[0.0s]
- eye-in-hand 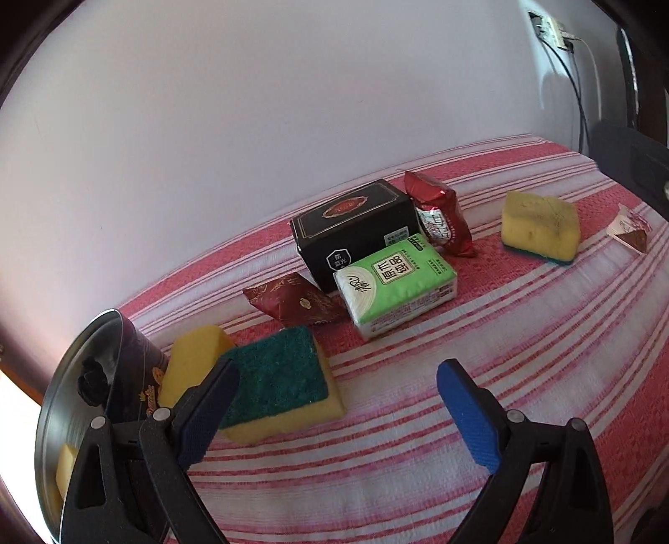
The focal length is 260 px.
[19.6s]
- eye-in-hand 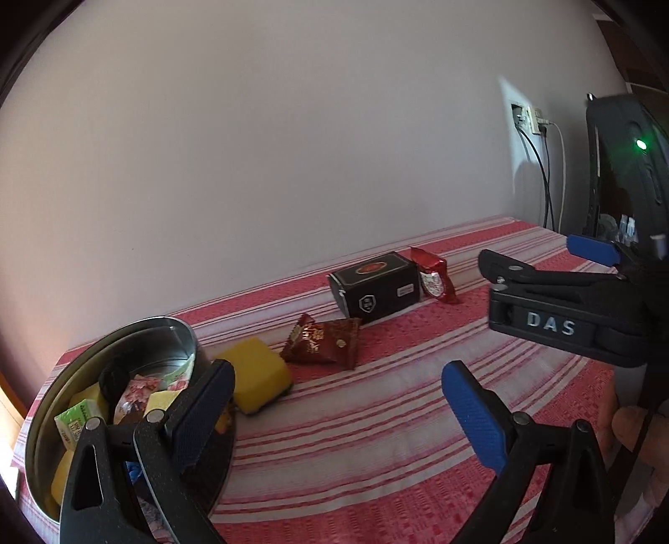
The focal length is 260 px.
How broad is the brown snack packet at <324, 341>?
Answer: 0.041 meters
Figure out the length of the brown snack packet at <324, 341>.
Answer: 0.070 meters
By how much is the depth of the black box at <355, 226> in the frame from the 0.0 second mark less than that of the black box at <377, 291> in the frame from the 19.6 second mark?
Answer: 0.089 meters
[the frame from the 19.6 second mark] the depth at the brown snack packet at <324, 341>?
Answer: 0.234 meters
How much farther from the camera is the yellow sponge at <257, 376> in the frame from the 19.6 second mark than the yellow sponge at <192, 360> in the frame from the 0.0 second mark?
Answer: 0.044 meters
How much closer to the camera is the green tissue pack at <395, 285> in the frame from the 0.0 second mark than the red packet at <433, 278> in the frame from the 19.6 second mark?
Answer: 0.122 meters
